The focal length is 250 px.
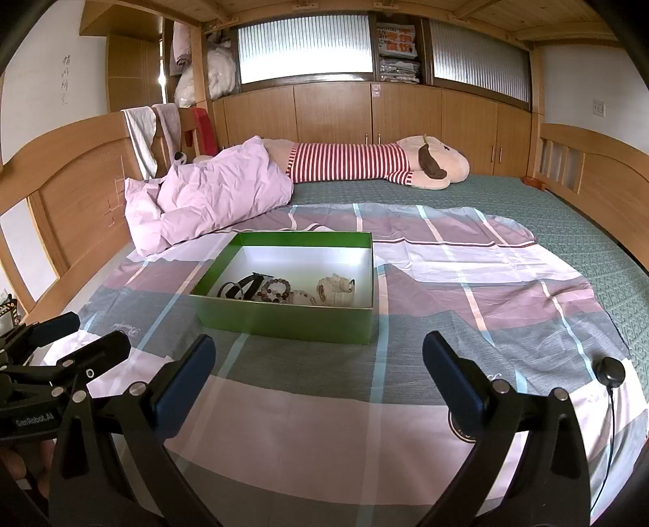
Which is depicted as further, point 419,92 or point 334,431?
point 419,92

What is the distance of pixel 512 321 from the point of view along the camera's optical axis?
0.32 meters

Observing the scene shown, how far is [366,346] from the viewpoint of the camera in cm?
33.6

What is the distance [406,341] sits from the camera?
1.093ft

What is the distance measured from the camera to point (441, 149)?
2.991 ft

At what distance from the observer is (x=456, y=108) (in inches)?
38.98

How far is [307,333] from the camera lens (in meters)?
0.34

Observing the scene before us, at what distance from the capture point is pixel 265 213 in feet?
2.50

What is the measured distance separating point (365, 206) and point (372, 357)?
511mm

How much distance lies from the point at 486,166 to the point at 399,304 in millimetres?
1284

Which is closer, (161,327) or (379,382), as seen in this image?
(379,382)

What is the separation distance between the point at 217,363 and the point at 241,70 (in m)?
1.41

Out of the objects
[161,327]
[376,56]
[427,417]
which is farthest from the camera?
[376,56]

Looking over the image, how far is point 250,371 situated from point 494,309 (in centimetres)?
40.9

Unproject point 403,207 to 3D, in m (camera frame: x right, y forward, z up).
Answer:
(0.249, 0.708, 0.170)

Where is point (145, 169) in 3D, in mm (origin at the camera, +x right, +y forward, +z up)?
(-613, 667, 332)

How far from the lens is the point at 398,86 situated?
0.97 metres
